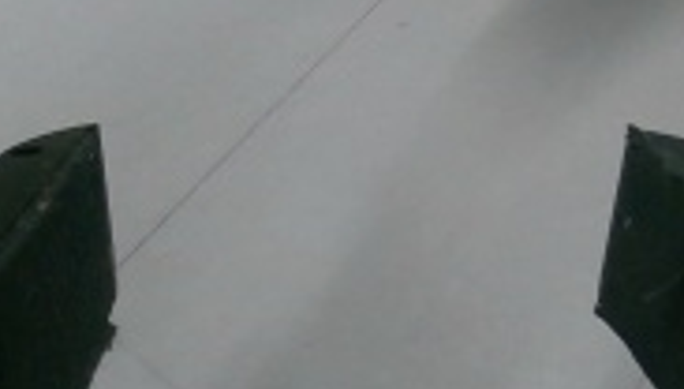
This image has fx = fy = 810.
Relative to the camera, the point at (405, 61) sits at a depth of 18.5 cm.
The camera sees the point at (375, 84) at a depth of 18.2 cm.
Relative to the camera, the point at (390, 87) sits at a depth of 18.2 cm.
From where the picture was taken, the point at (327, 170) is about 17.2 cm away.
